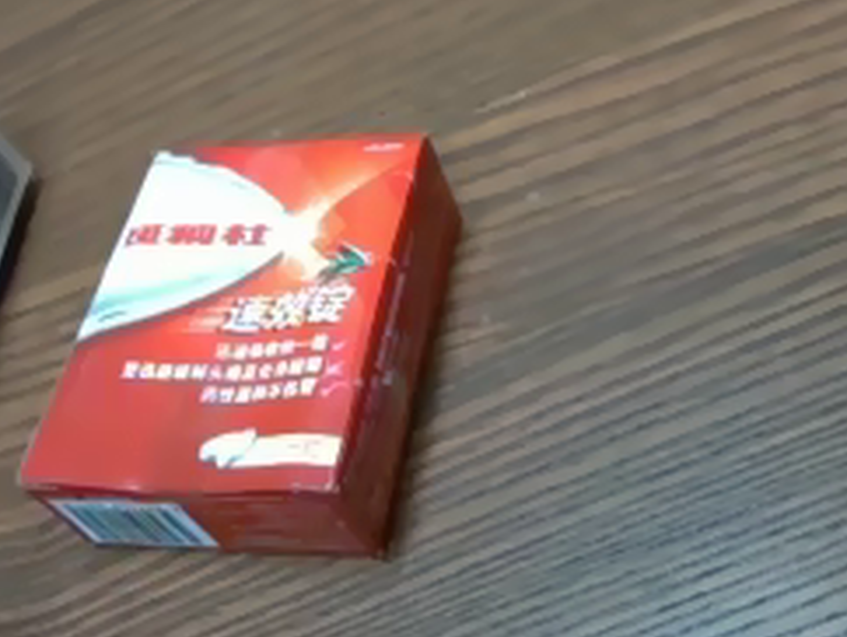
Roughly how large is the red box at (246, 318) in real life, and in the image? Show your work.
Physical size ≈ 8.9 cm
Edge pixels: (194, 543), (288, 144)
Size in pixels = √((288 - 194)² + (543 - 144)²) = 410 px
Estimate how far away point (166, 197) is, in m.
0.26
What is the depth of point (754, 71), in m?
0.27
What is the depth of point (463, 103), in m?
0.29
